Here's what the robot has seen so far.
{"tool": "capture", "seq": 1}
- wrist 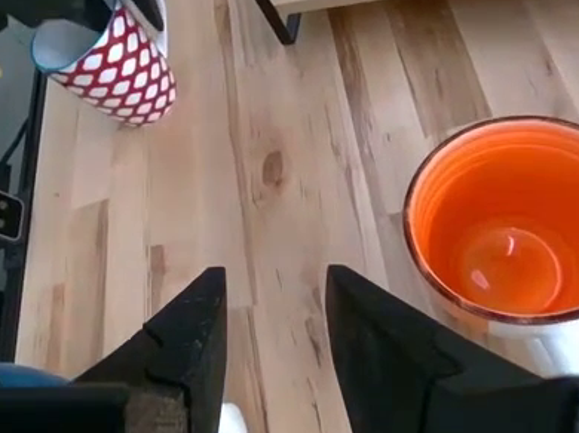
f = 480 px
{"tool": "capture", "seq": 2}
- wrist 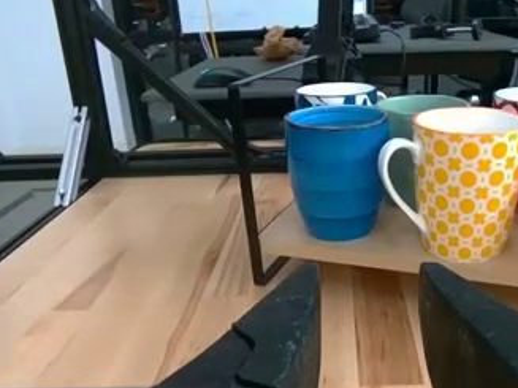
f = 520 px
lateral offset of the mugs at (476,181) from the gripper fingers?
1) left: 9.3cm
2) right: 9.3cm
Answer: 2
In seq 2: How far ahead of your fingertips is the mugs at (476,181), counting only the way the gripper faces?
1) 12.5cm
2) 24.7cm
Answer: 2
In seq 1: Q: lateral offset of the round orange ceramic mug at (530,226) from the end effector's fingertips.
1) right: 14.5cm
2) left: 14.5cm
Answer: 1
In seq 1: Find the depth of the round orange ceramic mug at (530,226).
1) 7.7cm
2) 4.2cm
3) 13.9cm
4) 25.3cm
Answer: 4
